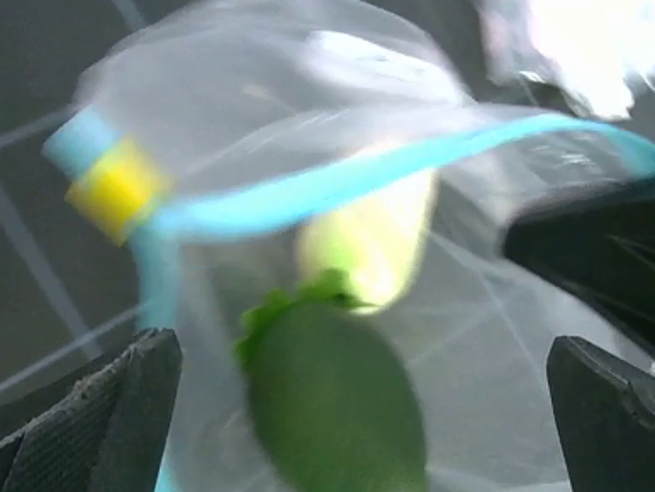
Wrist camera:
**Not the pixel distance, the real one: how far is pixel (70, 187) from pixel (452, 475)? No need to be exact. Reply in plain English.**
Best guess: 0.26 m.

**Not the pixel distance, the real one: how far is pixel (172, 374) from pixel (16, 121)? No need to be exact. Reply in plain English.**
Best guess: 0.26 m.

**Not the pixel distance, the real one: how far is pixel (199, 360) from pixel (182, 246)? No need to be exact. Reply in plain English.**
Best guess: 0.06 m.

